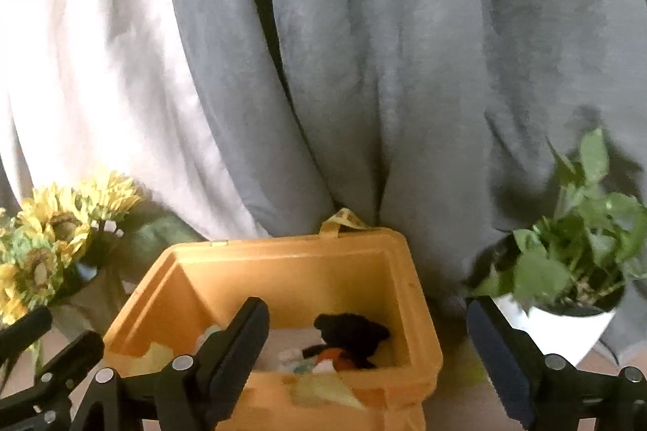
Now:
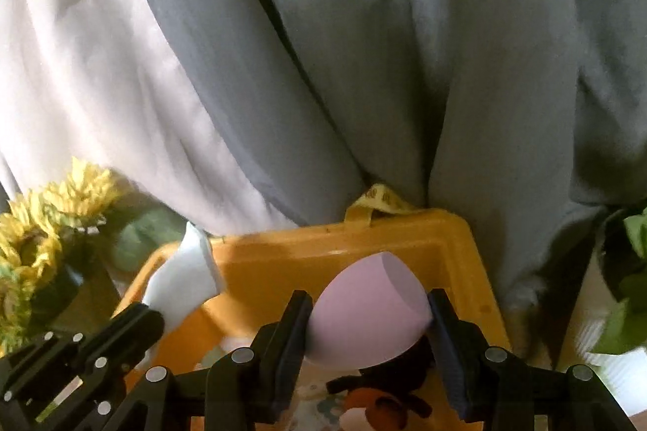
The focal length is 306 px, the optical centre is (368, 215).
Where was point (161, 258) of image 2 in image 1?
[172, 254]
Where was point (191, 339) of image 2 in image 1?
[188, 324]
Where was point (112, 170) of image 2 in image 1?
[135, 179]
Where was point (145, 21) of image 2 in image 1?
[174, 61]
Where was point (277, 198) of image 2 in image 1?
[265, 218]
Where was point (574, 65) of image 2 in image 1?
[479, 132]
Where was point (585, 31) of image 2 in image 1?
[502, 103]
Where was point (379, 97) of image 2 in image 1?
[349, 149]
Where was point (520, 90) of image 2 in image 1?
[438, 151]
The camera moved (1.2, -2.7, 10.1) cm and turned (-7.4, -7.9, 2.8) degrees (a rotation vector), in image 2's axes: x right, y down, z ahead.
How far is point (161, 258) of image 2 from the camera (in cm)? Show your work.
In image 1: (172, 254)
Lens distortion: too large to triangulate
Depth ≈ 24.5 cm
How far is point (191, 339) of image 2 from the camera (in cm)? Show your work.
In image 1: (188, 324)
Lens distortion: too large to triangulate
Depth ≈ 25.9 cm
